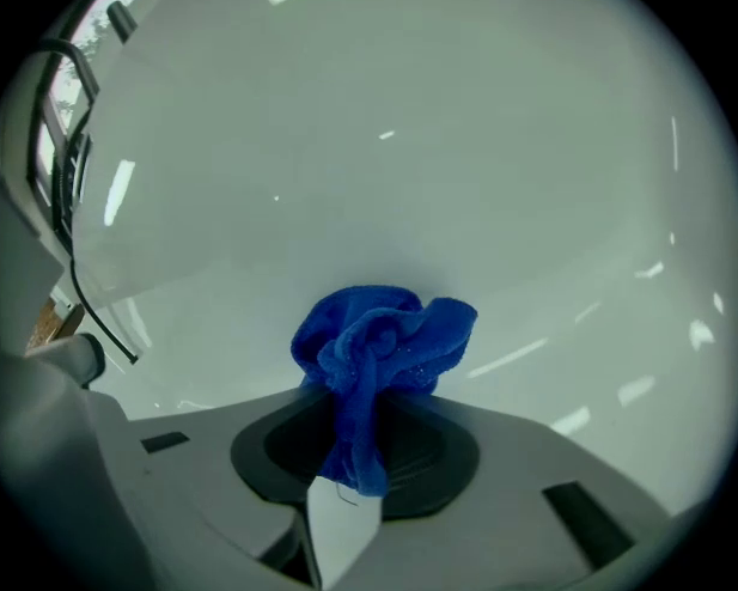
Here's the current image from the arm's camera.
point-to-point distance the blue cloth at (383,340)–point (322,248):
0.06 meters
camera range to the blue cloth at (383,340):
0.09 meters
point (217,259) z-depth:
0.10 meters
distance from camera to point (322,248):
0.10 meters
nearest to cam (point (218,287)|point (407,195)):
point (407,195)
range to point (479,182):
0.08 meters
which nearer point (246,202) vs point (235,324):
point (246,202)
